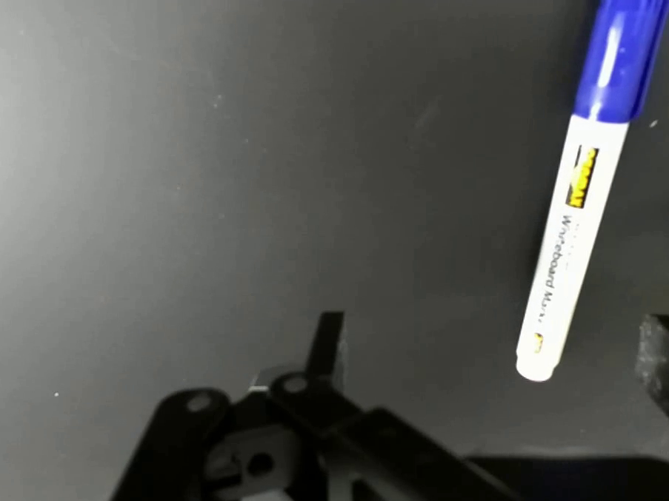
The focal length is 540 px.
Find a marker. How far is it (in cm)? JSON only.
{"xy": [575, 214], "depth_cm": 16.7}
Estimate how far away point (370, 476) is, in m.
0.085
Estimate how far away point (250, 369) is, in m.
0.212
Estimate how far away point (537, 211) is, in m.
0.181
